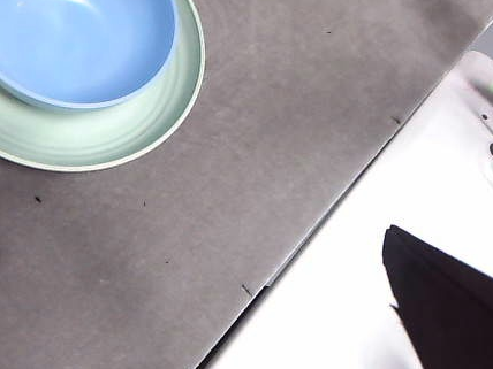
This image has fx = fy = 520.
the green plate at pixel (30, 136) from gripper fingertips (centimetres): 27
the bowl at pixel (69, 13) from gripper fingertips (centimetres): 33
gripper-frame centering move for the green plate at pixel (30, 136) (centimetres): left 11, then down 7
